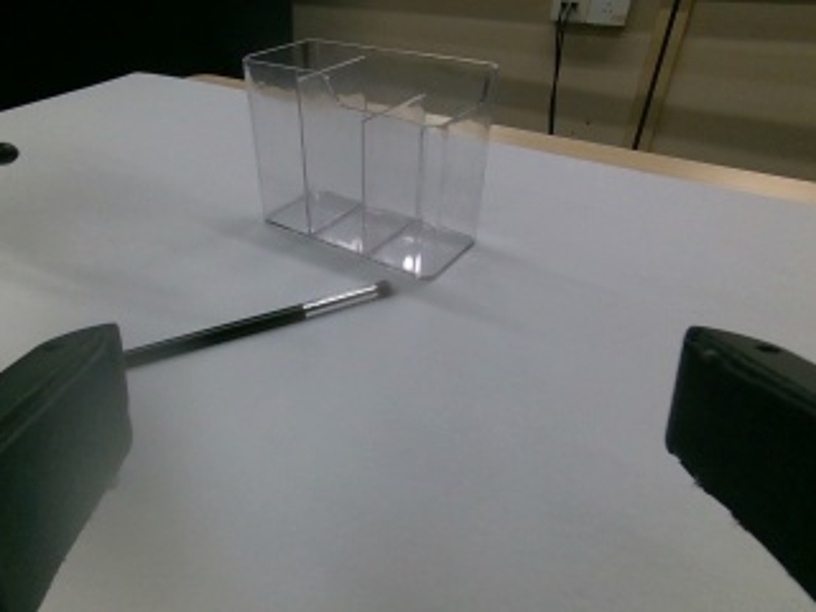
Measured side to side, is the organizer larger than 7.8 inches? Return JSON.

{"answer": false}

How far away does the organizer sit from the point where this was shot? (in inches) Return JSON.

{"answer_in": 10}

